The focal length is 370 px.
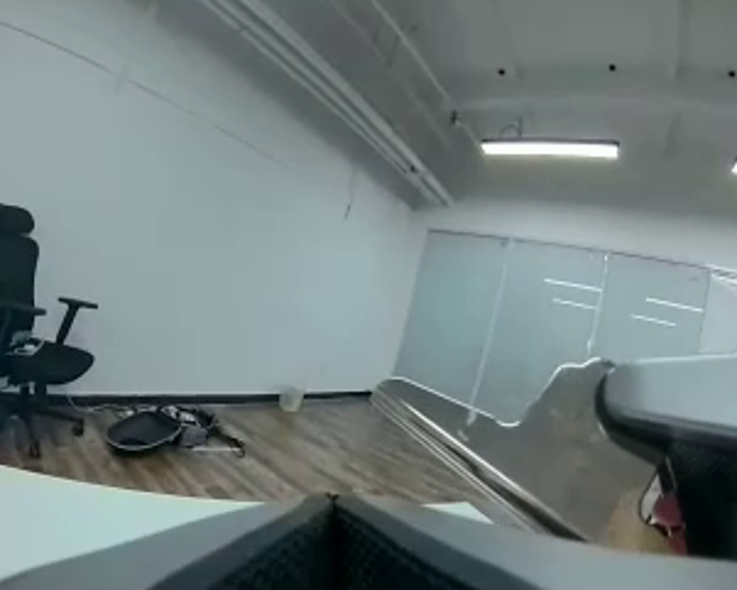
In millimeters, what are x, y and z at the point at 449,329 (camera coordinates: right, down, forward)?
(1002, 417, 4529)

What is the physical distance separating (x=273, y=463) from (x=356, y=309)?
7.620 feet

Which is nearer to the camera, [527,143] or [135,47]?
[135,47]

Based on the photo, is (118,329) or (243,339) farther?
(243,339)

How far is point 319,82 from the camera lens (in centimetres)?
266.3

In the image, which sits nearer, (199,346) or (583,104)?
(199,346)

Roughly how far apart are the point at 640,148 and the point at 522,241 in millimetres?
1789

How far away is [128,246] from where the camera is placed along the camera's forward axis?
2082 mm

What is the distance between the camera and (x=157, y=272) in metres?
2.280

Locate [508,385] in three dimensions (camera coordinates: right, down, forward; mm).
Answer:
(1594, 1008, 4019)

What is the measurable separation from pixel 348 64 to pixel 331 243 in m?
1.750

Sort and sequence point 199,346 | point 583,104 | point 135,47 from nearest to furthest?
point 135,47, point 199,346, point 583,104

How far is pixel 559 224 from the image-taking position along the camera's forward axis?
4.053 meters

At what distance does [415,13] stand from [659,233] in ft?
10.820

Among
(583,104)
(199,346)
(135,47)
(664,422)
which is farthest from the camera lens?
(583,104)

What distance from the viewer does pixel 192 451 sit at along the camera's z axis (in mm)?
1949

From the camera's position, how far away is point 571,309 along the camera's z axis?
12.550 ft

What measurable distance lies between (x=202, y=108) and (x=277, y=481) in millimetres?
2543

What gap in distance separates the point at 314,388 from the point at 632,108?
4.426 metres

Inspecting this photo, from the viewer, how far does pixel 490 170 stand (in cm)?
427.4

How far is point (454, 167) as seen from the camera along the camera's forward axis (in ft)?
15.982

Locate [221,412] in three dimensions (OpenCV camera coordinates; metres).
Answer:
(-1.171, 0.943, 2.716)

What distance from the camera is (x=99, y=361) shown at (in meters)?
2.010
